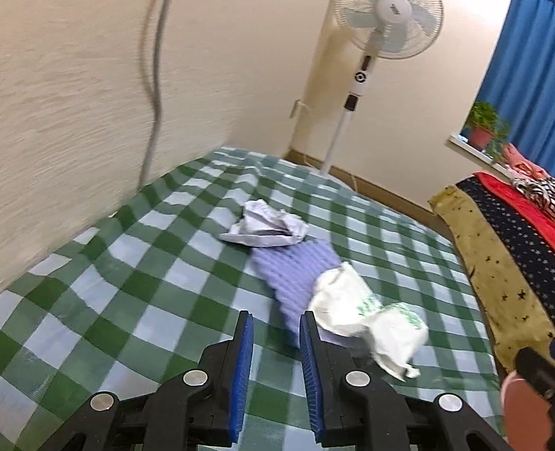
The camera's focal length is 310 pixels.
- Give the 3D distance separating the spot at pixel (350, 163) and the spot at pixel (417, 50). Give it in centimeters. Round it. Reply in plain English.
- The spot at pixel (350, 163) and the spot at pixel (417, 50) are 70cm apart.
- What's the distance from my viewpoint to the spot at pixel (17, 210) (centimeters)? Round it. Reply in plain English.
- The range from the camera to the spot at pixel (17, 210) is 17cm.
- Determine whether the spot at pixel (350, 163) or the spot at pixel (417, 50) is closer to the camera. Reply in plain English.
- Of the two, the spot at pixel (350, 163) and the spot at pixel (417, 50), the one nearest the camera is the spot at pixel (417, 50).
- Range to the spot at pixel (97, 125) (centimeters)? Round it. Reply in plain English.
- The spot at pixel (97, 125) sits 23cm from the camera.
